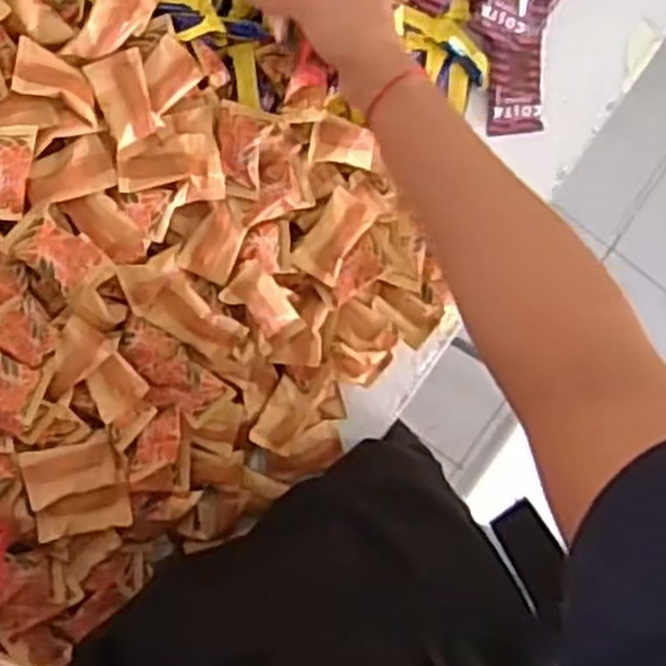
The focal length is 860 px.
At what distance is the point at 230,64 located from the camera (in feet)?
1.959

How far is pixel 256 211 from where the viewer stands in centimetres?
59.8

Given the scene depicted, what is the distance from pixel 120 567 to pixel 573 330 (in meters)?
0.378

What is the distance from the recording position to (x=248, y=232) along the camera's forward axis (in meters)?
0.610

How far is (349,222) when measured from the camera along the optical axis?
2.085ft

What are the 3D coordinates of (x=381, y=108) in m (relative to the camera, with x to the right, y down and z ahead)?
(0.028, -0.133, 0.503)

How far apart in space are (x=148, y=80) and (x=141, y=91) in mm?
11

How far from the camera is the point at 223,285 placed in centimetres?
60.6

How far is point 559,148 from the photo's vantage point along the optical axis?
2.365ft

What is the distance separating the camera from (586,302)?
0.453m

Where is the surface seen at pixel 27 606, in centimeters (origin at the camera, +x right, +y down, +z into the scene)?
(-21.3, 18.7, 60.8)

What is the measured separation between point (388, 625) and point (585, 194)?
1483 mm

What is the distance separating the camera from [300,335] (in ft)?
2.093

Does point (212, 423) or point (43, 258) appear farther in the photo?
point (212, 423)

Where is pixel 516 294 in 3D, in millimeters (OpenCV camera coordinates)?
(94, -23, 474)

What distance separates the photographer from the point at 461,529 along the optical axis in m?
0.562

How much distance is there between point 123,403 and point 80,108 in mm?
210

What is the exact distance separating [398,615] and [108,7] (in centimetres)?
38.0
